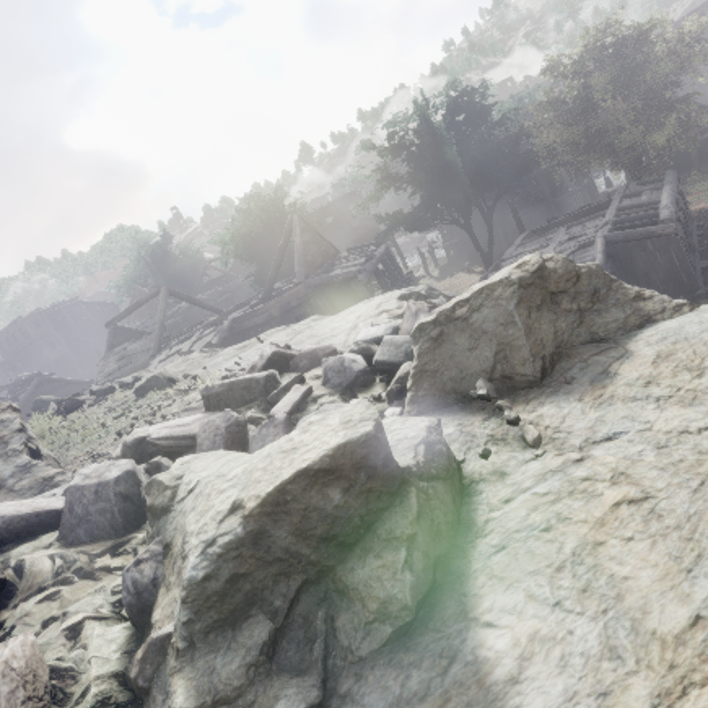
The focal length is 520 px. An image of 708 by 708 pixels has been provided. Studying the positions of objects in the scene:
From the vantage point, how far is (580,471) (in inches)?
86.2

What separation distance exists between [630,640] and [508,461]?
3.85ft

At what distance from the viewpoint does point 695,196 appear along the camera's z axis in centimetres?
3286

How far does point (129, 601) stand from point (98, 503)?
1.09 m

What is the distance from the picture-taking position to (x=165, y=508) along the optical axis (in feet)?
9.22

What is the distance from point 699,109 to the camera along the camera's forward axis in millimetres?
25870

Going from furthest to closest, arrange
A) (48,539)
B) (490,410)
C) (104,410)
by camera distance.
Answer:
1. (104,410)
2. (48,539)
3. (490,410)

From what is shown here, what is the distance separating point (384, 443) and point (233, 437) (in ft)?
7.41

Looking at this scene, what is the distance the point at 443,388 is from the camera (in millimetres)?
3388

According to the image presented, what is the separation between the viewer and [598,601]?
1561 millimetres

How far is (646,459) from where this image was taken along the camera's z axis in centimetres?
206

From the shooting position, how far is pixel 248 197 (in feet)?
137

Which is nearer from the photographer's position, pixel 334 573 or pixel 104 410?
pixel 334 573

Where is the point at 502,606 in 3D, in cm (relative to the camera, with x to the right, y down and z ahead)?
(50, 85, 172)

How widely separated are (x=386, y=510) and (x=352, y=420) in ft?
1.23

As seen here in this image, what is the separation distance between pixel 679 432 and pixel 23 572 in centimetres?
358

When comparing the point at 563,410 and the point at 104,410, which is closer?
the point at 563,410

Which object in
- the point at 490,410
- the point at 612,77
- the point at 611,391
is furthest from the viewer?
the point at 612,77

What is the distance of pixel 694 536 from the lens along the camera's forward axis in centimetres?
161

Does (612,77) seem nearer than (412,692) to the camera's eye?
No

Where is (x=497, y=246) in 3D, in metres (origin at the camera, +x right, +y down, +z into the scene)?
(12.29, -9.14, 44.04)

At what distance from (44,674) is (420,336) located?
2691mm

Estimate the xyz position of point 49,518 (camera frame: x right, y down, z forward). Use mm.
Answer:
(-2087, 1134, 3661)
